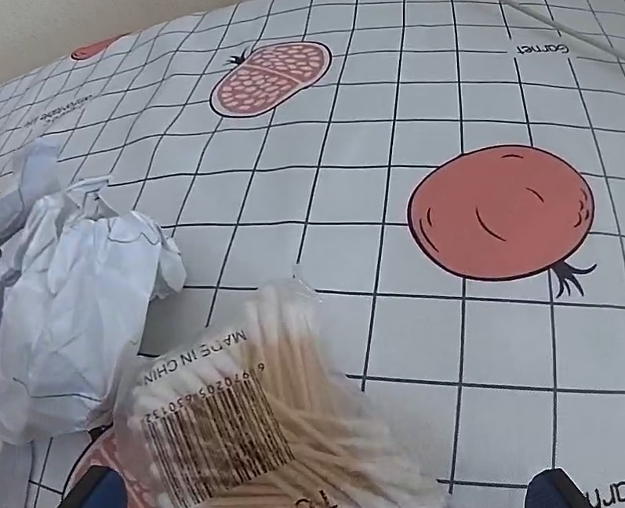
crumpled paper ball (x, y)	(71, 317)
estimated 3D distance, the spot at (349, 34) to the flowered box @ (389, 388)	Not in frame.
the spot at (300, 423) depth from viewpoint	11 centimeters.
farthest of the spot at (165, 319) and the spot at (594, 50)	The spot at (594, 50).
